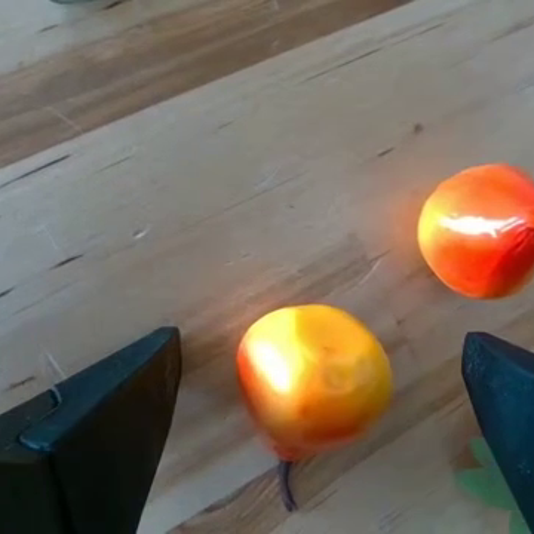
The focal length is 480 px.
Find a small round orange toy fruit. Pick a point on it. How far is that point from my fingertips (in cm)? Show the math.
Where the fingertips would meet: at (319, 355), depth ≈ 11.0 cm
Small round orange toy fruit: at (316, 377), depth ≈ 8.3 cm
Ahead = object depth − fingertip depth = 8.3 − 11.0 = -2.7 cm
Right of the fingertips ≈ -0.3 cm
Down from the fingertips ≈ -0.1 cm
Total distance = √(ahead² + right² + down²) = √((-2.7)² + (-0.3)² + (-0.1)²) = 2.7 cm
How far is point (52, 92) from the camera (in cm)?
9.1
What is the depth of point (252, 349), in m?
0.088
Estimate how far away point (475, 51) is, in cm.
10.9
